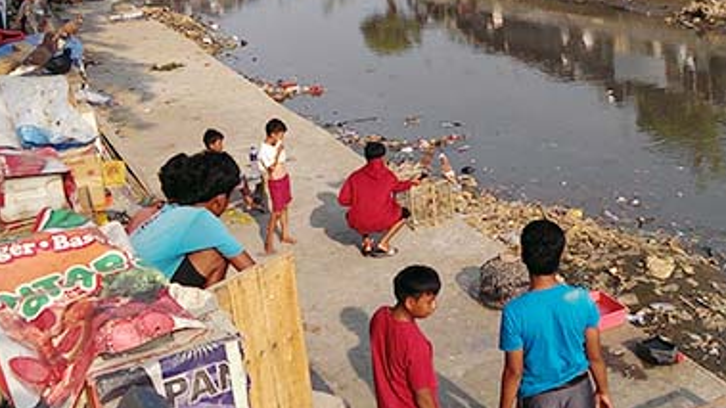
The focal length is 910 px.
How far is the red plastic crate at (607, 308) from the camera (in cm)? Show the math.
Endpoints: (597, 290), (608, 330)
Physical size: about 28.2 cm
Apparent size = sqrt((608 - 597)^2 + (330 - 290)^2) = 41 px
Depth = focal length * physical size / apparent size = 910 * 28.2 / 41 = 625.9 cm
